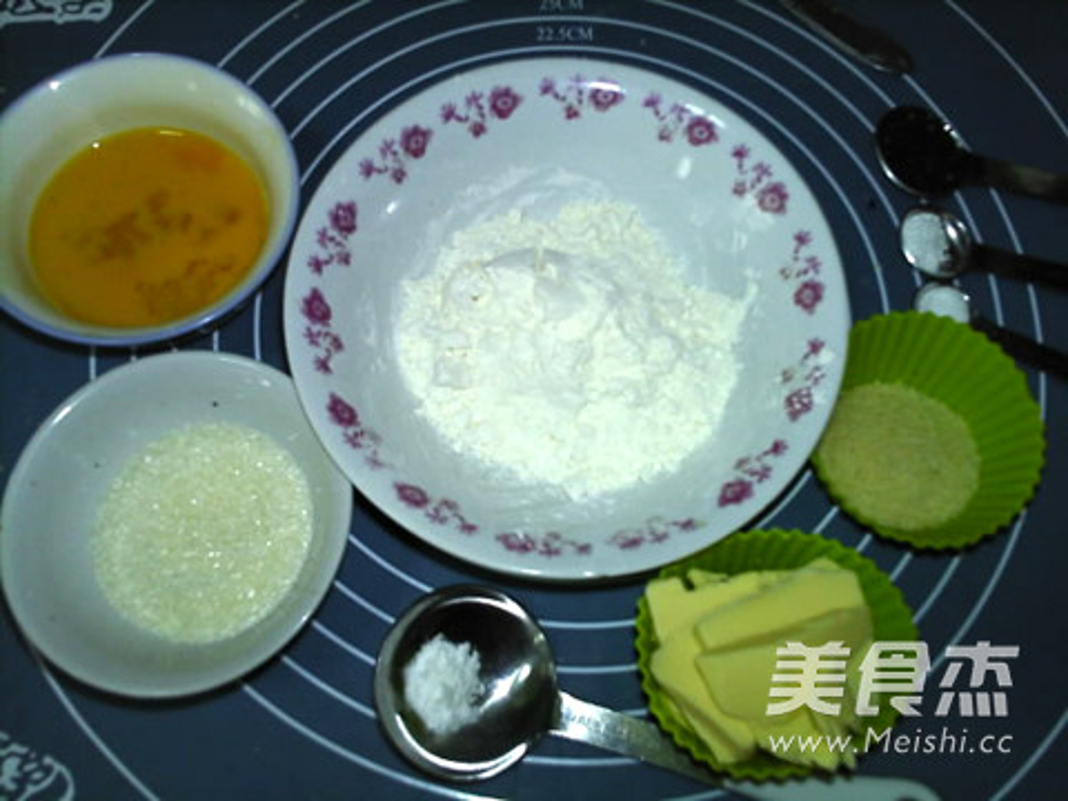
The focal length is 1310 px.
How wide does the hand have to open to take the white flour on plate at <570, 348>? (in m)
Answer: 0.113 metres
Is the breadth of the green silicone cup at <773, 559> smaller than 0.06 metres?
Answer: No
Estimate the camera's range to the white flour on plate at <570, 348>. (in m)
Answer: 0.432 metres
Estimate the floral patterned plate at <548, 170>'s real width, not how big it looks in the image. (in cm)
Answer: 18.8 centimetres
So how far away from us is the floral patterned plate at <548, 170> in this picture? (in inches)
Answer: 18.7 inches
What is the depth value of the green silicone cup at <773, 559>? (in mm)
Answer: 426 millimetres
